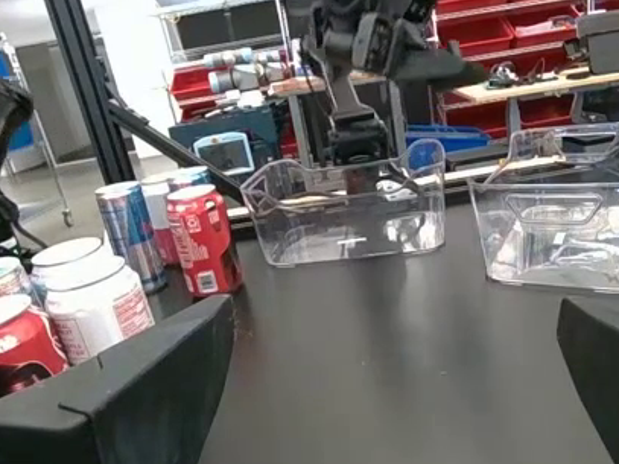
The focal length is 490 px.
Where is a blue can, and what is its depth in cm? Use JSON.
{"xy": [122, 203], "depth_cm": 59.1}
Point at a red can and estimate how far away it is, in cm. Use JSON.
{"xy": [0, 353], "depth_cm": 29.6}
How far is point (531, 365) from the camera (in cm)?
37.1
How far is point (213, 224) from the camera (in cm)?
54.9
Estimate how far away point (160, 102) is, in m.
4.173
